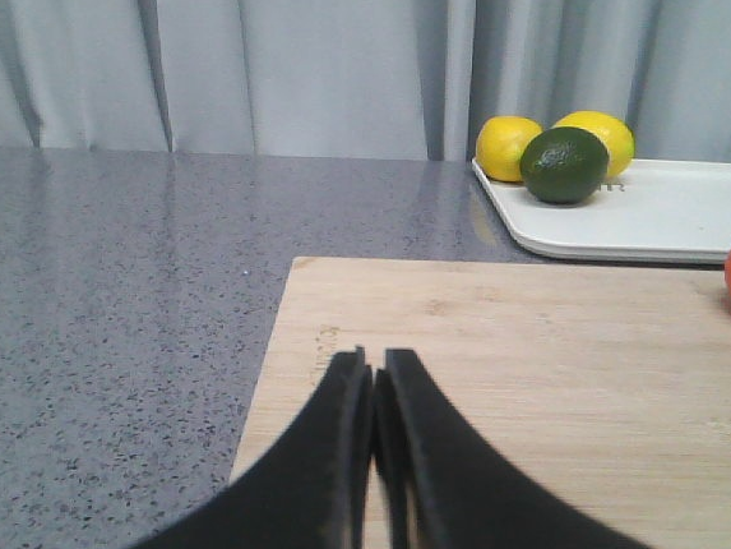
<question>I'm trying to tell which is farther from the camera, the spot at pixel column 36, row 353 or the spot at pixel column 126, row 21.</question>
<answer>The spot at pixel column 126, row 21</answer>
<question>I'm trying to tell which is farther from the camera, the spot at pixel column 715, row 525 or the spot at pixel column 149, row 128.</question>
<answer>The spot at pixel column 149, row 128</answer>
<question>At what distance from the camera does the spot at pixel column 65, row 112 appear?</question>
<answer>65.9 cm</answer>
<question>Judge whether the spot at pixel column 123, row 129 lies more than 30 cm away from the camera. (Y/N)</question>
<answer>Y</answer>
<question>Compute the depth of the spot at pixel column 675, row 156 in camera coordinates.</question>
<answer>71.2 cm</answer>
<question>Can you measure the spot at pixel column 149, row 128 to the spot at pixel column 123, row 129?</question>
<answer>2.8 cm</answer>
